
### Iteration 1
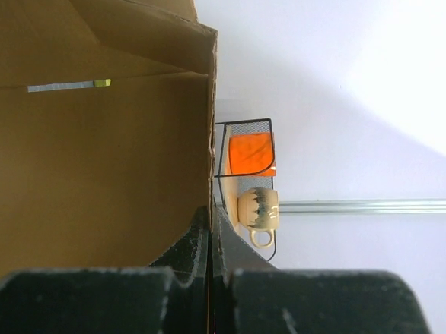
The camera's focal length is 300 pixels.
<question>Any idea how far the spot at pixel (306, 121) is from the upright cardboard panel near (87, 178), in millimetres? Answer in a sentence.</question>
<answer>It comes to 579 millimetres.</answer>
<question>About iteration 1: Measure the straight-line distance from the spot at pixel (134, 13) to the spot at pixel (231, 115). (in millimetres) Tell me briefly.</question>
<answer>Estimated: 539 millimetres.</answer>
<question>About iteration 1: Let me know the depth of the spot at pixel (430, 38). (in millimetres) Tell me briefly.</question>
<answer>Maybe 536 millimetres.</answer>

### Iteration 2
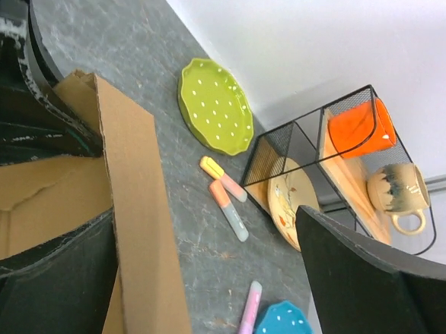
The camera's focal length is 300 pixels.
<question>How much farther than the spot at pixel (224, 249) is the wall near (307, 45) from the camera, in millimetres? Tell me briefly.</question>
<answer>Something like 80 millimetres.</answer>

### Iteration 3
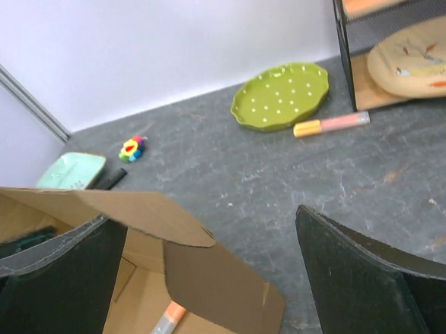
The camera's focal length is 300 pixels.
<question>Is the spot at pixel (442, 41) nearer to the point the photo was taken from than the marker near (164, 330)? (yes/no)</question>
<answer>No.</answer>
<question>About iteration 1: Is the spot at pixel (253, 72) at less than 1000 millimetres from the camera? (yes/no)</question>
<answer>Yes.</answer>
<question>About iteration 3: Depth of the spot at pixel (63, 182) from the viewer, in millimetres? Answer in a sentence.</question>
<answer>The spot at pixel (63, 182) sits about 728 millimetres away.</answer>
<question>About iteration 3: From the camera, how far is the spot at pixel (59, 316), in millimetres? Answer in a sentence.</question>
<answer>The spot at pixel (59, 316) sits about 83 millimetres away.</answer>
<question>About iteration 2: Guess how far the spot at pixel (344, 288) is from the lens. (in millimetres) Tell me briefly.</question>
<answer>96 millimetres.</answer>
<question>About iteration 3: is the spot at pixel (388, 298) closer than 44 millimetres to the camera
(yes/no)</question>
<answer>No.</answer>
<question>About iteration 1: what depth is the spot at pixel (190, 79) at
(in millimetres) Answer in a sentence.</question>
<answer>It's roughly 171 millimetres from the lens.</answer>
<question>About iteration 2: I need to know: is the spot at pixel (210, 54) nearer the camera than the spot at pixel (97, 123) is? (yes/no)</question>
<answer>No.</answer>
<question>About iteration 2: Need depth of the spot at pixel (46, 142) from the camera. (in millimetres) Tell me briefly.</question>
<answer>Somewhere near 185 millimetres.</answer>
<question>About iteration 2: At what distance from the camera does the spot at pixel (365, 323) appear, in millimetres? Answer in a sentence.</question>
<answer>The spot at pixel (365, 323) sits about 83 millimetres away.</answer>
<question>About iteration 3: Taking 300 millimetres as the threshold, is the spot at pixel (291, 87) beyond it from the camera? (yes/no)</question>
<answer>Yes.</answer>
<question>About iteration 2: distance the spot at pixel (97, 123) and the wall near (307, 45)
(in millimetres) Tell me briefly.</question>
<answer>Just about 492 millimetres.</answer>
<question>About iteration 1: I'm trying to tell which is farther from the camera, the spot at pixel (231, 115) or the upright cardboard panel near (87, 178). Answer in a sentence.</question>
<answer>The spot at pixel (231, 115) is farther.</answer>
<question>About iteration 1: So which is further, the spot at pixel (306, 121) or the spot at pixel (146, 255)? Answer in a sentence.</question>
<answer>The spot at pixel (306, 121) is the more distant one.</answer>
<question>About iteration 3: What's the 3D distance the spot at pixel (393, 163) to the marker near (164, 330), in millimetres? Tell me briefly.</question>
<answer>373 millimetres</answer>
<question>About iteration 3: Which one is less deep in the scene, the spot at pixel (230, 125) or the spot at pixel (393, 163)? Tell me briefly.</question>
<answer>Going with the spot at pixel (393, 163).</answer>
